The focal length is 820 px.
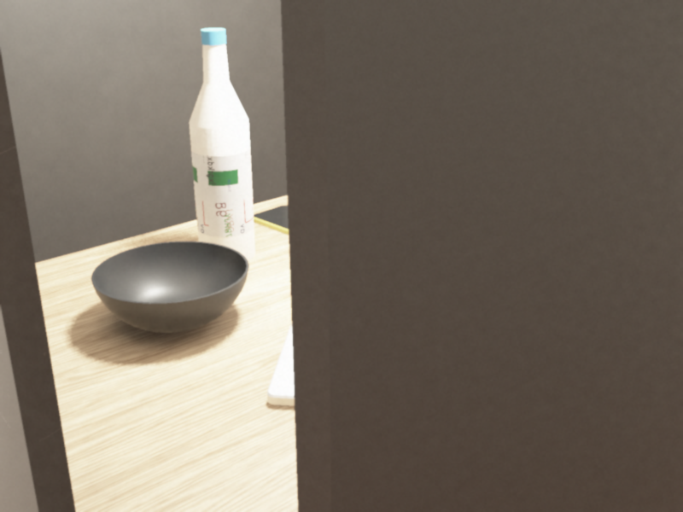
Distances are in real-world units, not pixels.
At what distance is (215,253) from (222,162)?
0.403ft

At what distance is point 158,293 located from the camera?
99.5 centimetres

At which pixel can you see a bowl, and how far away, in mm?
[171,282], 1007 mm

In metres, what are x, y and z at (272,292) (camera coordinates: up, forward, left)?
(-0.045, 1.019, 0.085)

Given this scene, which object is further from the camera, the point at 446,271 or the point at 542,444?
the point at 542,444

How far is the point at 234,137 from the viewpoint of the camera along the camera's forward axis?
3.412ft

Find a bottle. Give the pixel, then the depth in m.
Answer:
(221,154), 1.041 m

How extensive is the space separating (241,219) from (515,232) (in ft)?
2.601

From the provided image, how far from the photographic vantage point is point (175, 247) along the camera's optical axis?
3.326 ft

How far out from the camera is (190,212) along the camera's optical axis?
146.6 cm

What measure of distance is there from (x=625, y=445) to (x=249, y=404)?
0.420 meters

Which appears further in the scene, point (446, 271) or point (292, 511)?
point (292, 511)

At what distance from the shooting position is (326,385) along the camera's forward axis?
0.274m

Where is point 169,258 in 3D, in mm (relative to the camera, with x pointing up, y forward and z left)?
(-3, 1013, 212)

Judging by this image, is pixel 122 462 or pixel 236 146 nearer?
pixel 122 462

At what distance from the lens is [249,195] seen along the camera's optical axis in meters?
1.089

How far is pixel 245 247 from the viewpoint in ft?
3.621

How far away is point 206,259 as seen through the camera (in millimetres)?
1011

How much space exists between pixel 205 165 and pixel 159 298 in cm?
18.3
